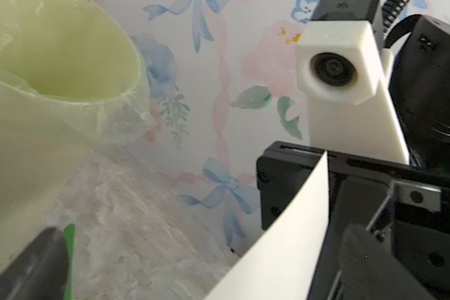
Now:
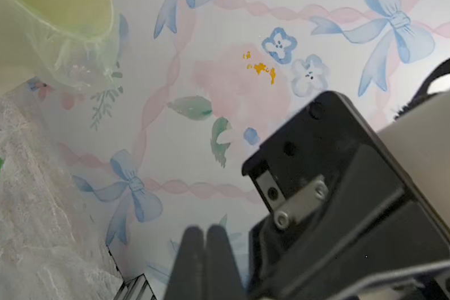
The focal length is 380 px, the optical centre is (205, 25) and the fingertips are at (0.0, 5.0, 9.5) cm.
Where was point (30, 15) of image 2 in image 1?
[62, 104]
